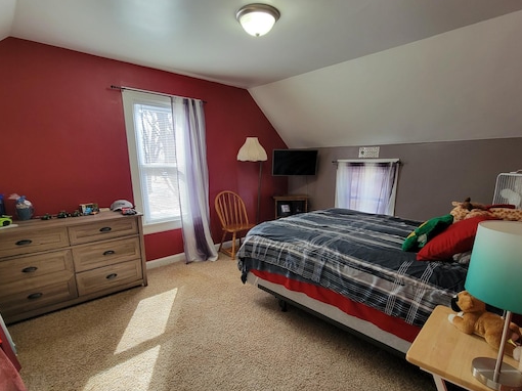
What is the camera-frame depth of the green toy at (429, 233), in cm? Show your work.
Opposite edges: (403, 251), (450, 213)
Physical size across the line of sight ≈ 40.5 cm
Apparent size = √((450 - 403)² + (251 - 213)²) = 60 px
Focal length ≈ 270 px
Distance from the camera = focal length · physical size / apparent size = 270 · 40.5 / 60 = 182.2 cm
